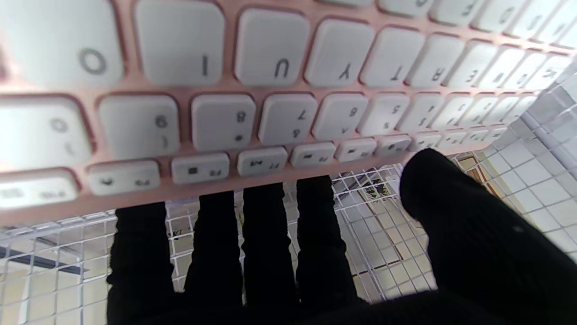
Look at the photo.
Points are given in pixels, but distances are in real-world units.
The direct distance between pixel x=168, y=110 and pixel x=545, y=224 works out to 30.8 in.
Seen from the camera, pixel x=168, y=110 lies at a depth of 2.4 in.
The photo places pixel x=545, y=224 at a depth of 20.8 in.
